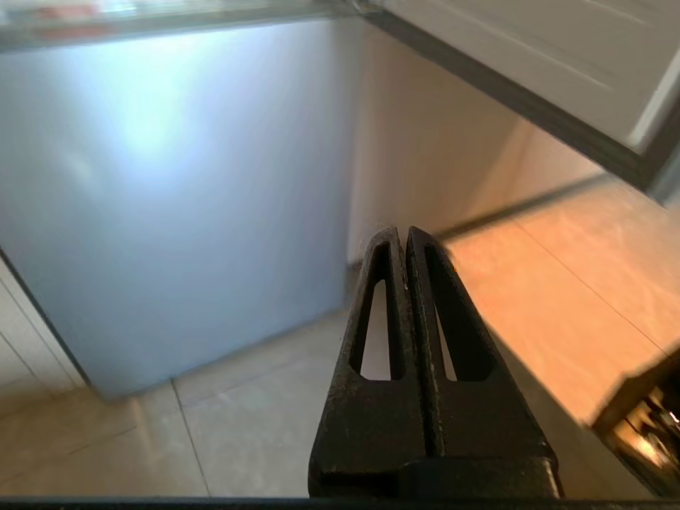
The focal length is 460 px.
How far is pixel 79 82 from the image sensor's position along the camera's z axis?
0.613m

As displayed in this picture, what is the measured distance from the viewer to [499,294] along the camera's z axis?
4.317 feet

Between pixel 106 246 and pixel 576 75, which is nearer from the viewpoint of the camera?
pixel 576 75

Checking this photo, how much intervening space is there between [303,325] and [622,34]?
0.977 m

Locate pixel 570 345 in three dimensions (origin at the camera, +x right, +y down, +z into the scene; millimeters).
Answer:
(618, 241, 1206)

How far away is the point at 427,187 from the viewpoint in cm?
120.1

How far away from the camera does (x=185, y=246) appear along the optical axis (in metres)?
0.862

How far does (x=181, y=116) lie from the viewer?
703 mm

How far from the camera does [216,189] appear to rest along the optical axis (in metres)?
0.812

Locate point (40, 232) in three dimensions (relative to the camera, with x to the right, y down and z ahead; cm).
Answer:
(-45.0, -3.4, 72.0)

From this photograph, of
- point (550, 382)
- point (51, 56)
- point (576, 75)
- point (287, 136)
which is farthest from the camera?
point (550, 382)

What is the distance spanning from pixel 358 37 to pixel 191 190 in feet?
1.228

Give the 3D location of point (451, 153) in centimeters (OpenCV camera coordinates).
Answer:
(28.4, -25.9, 116.2)

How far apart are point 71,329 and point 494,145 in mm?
1059

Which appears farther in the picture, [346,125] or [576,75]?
[346,125]

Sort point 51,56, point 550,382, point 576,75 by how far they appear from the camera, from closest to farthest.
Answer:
point 576,75, point 51,56, point 550,382

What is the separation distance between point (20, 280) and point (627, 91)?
2.823 ft

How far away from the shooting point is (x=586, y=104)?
414mm

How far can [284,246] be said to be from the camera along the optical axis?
0.982 meters

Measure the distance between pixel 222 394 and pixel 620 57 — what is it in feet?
3.284

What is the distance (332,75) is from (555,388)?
904 millimetres

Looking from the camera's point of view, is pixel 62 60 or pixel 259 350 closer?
pixel 62 60

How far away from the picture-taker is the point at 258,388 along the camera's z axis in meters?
1.099
